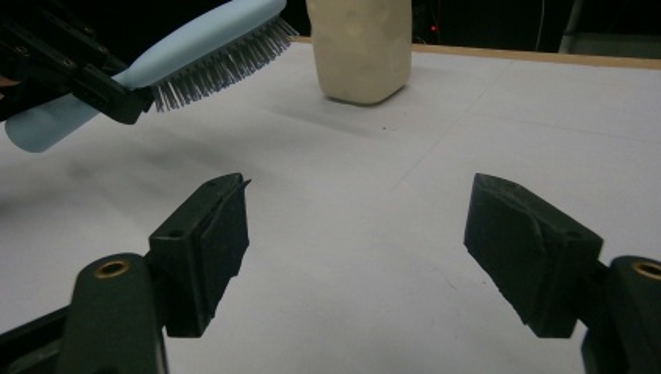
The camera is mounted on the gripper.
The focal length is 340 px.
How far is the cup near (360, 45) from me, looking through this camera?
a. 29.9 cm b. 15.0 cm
a
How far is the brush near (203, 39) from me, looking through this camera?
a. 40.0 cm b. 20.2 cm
b
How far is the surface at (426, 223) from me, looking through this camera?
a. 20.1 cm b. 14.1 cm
a
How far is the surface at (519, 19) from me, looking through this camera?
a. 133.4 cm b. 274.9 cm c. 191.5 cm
a
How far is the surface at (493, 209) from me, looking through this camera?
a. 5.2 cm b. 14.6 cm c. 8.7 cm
c
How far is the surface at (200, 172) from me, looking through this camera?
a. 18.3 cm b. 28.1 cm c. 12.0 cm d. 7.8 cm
b
